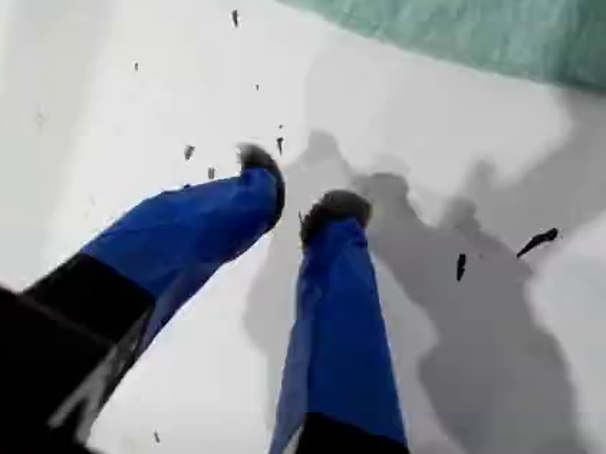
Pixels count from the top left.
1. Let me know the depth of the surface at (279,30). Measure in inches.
about 7in
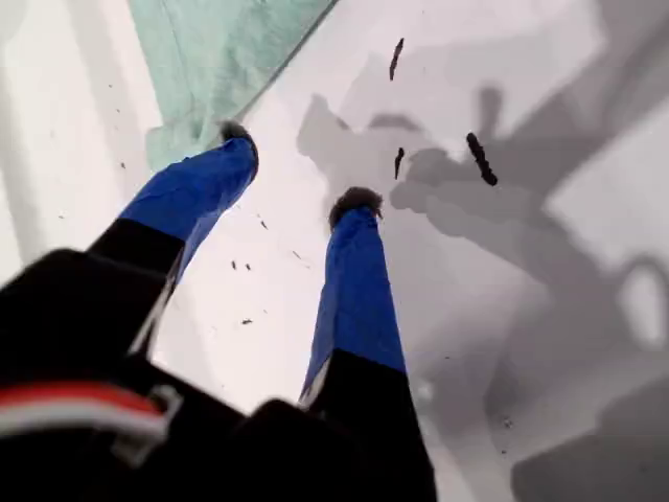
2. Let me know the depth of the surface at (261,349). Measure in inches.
about 10in
